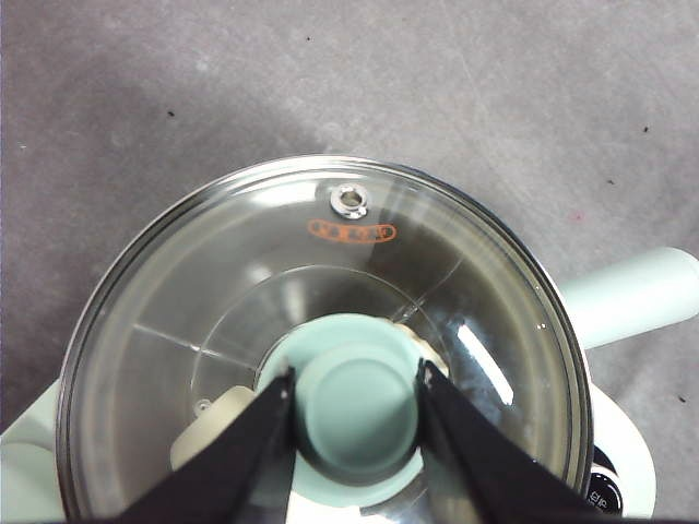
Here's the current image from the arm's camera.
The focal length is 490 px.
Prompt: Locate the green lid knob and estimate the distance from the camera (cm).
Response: <359, 405>, 11 centimetres

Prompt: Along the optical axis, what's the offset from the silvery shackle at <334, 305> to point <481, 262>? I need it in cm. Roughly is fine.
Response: I can't answer that: there isn't a silvery shackle in the photo.

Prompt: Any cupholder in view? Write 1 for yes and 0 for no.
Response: 0

